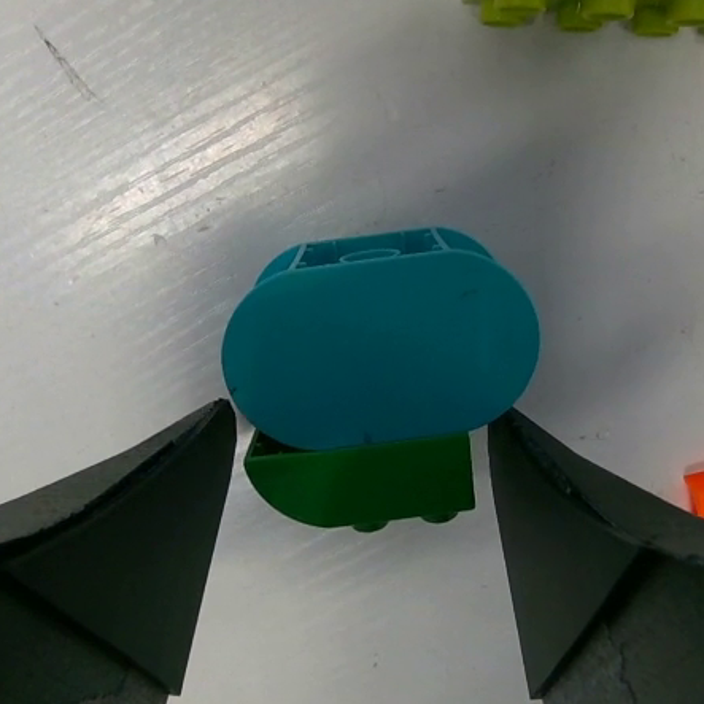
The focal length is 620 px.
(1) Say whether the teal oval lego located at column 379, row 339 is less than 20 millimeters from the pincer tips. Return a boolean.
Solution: false
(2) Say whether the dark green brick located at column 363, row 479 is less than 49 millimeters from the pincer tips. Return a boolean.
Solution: true
